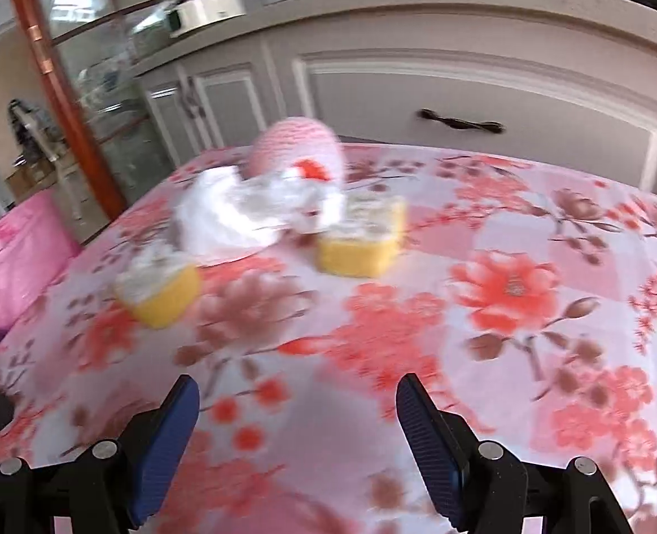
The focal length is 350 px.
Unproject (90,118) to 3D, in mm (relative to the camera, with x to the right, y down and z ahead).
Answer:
(-922, -617, 1055)

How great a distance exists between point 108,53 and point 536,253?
1544 mm

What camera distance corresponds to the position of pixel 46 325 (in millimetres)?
252

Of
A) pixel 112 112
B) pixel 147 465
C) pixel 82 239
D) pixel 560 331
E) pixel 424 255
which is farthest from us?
pixel 82 239

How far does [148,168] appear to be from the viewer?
1349 mm

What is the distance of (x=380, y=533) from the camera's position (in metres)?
0.109

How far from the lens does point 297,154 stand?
244mm

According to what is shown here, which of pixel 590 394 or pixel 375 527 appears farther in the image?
pixel 590 394

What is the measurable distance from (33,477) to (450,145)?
0.546m

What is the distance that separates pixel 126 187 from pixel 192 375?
4.642ft

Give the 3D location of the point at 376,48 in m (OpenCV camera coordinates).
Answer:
(0.077, -0.327, 0.443)

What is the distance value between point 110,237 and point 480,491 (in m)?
0.418

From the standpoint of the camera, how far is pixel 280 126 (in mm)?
277

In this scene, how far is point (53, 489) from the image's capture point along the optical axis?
0.050 meters

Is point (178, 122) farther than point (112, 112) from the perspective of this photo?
No

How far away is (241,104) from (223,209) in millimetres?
633

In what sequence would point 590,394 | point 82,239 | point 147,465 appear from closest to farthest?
1. point 147,465
2. point 590,394
3. point 82,239

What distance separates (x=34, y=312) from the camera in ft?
0.901

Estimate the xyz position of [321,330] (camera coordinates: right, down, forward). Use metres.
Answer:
(-0.004, 0.036, 0.196)

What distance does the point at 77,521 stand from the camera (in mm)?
41

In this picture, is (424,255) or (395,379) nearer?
(395,379)

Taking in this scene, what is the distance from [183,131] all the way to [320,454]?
1.129 metres

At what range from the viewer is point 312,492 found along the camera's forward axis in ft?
0.417
